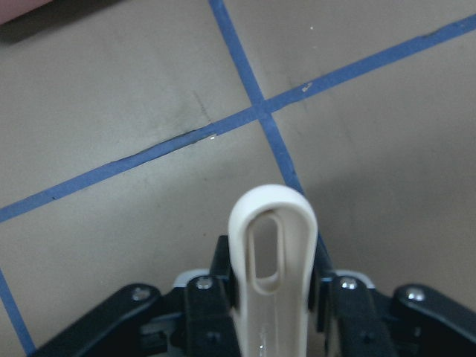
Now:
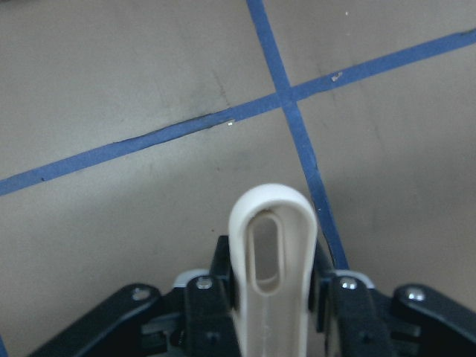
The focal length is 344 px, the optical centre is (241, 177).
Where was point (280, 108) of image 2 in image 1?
[257, 120]
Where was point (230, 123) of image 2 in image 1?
[212, 137]
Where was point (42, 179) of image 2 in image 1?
[53, 198]
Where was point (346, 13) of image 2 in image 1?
[311, 28]
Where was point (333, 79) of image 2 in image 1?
[303, 90]
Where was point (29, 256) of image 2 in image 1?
[47, 266]
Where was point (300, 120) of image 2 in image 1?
[275, 130]
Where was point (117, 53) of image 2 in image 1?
[109, 82]
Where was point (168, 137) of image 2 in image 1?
[158, 154]
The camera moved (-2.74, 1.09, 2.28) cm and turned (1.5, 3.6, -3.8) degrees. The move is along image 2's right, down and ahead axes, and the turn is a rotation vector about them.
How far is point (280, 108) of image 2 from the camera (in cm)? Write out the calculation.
In image 1: (257, 120)
Lens distortion: small
Without the rotation = (257, 120) rotated by (-1.5, -3.6, 3.8) degrees = (239, 130)
Parallax in x = 239 - 280 = -41 px
Pixels from centre = 239 - 241 = -2 px
Depth = (focal length * move right - pixels from centre * move ahead) / parallax = (344 * (-2.74) - (-2) * 2.28) / (-41) = (-942.56 - (-4.56)) / (-41) = -938 / (-41) = 22.9 cm
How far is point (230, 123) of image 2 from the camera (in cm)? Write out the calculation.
In image 1: (212, 137)
Lens distortion: small
Without the rotation = (212, 137) rotated by (-1.5, -3.6, 3.8) degrees = (193, 143)
Parallax in x = 193 - 230 = -37 px
Pixels from centre = 193 - 241 = -48 px
Depth = (focal length * move right - pixels from centre * move ahead) / parallax = (344 * (-2.74) - (-48) * 2.28) / (-37) = (-942.56 - (-109.44)) / (-37) = -833.12 / (-37) = 22.5 cm
